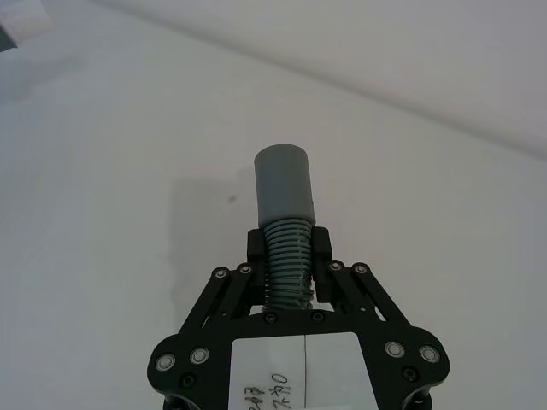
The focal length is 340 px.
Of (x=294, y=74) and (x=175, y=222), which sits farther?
(x=294, y=74)

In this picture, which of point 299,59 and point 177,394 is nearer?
point 177,394

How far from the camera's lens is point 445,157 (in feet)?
0.915

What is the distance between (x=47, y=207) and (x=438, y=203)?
282 millimetres

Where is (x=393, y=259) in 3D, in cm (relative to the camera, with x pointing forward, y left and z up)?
(23.0, -8.1, -3.7)

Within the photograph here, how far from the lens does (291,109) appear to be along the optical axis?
290mm

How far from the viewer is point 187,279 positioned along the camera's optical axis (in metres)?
0.210

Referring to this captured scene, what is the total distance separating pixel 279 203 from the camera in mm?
170

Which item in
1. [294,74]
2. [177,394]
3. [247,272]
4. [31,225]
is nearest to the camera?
[177,394]

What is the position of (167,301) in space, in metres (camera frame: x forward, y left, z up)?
(0.203, 0.066, -0.059)

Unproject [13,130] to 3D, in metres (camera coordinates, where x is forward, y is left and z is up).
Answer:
(0.252, 0.199, 0.057)

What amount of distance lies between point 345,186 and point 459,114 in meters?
0.144

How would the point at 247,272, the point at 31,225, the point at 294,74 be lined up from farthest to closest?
1. the point at 294,74
2. the point at 31,225
3. the point at 247,272

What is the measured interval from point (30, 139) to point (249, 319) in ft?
0.774

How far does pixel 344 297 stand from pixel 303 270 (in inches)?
1.02

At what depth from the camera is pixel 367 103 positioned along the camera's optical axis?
0.302 m

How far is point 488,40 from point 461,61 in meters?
0.024

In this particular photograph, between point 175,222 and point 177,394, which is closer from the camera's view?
point 177,394

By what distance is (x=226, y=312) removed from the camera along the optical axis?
133mm

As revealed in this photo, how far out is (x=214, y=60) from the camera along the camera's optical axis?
12.52 inches

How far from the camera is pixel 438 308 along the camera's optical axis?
0.217 m

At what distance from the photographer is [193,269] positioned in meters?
0.214

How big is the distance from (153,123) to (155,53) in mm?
90
